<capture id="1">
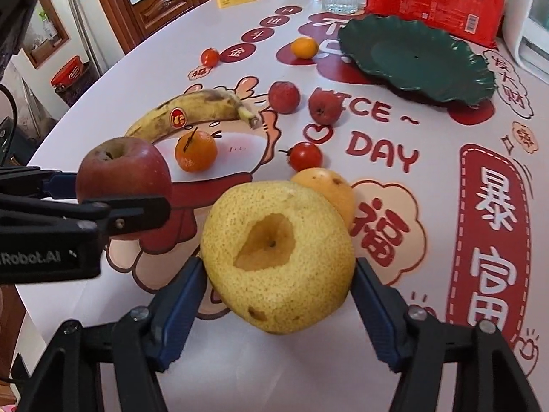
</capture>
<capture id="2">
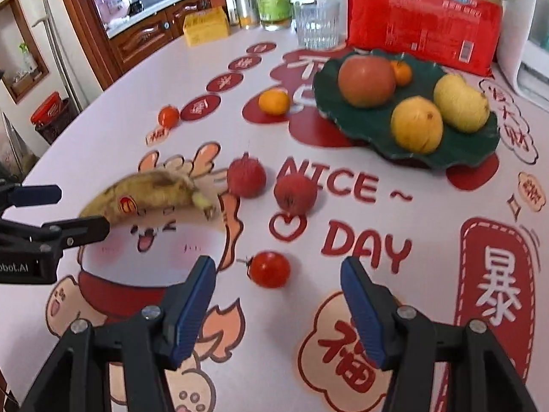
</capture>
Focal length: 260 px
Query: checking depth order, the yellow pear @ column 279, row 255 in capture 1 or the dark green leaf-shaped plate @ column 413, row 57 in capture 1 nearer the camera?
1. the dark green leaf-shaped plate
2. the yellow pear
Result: 2. the yellow pear
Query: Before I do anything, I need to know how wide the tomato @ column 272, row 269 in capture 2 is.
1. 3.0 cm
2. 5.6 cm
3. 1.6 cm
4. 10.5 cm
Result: 1. 3.0 cm
